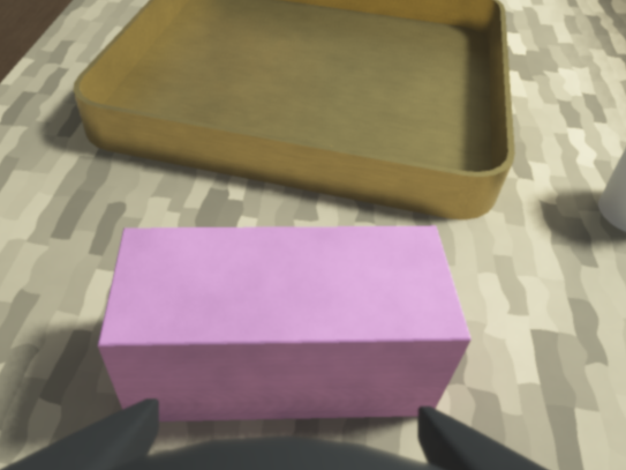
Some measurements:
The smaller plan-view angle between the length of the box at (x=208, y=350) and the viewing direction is 81°.
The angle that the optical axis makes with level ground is 49°.
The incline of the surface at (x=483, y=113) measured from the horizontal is 0°.
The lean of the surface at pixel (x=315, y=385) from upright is 0°.
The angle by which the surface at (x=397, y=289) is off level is 0°.
